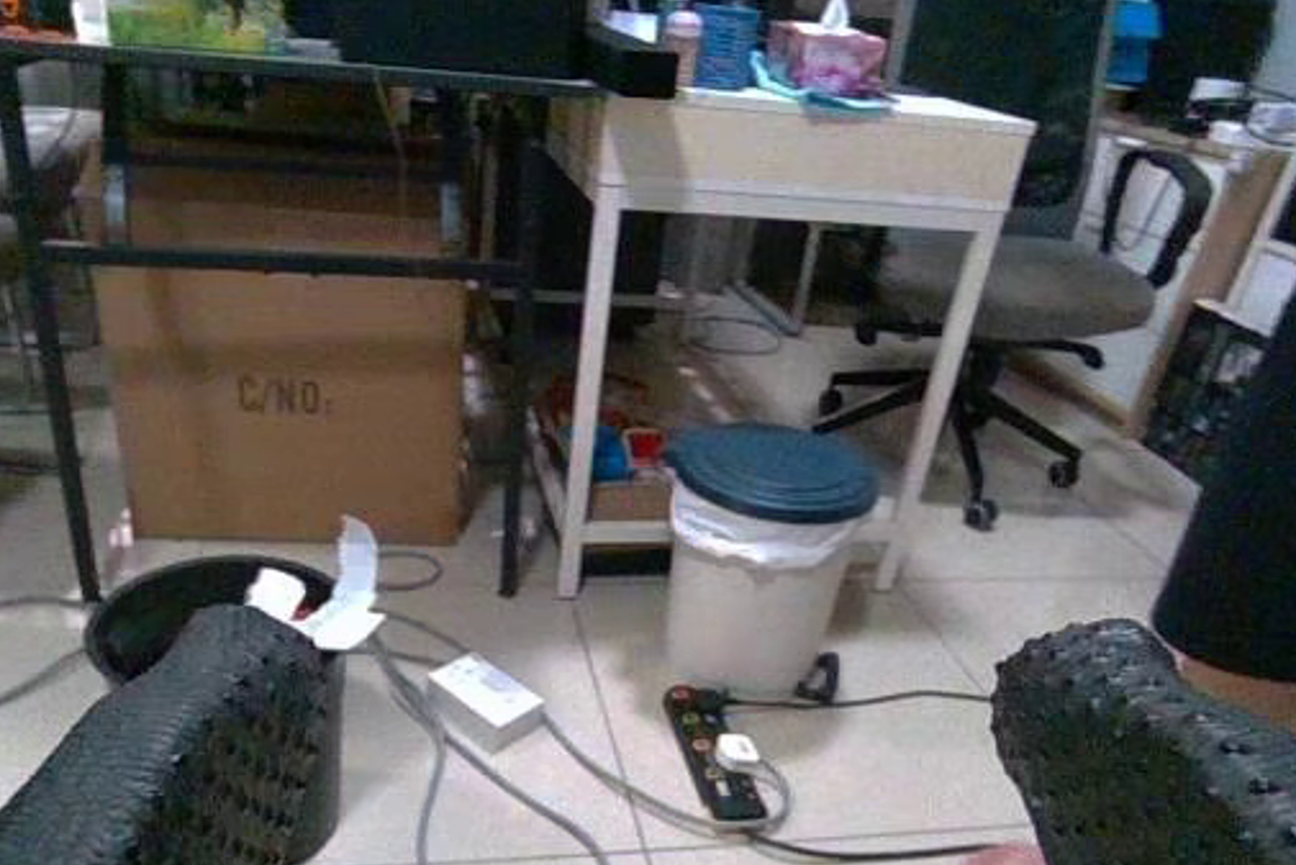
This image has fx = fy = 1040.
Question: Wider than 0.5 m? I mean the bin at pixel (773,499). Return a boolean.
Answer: false

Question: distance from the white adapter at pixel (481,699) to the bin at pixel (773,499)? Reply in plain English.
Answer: distance from the white adapter at pixel (481,699) to the bin at pixel (773,499) is roughly 0.43 m

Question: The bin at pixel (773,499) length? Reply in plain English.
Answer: The physical length of the bin at pixel (773,499) comes to roughly 0.35 m.

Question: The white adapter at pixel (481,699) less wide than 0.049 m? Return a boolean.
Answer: false

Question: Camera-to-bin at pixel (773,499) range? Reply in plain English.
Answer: The depth of the bin at pixel (773,499) is 1.22 m.

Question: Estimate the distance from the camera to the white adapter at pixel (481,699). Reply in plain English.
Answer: The z-distance from the camera to the white adapter at pixel (481,699) is 1.28 m.

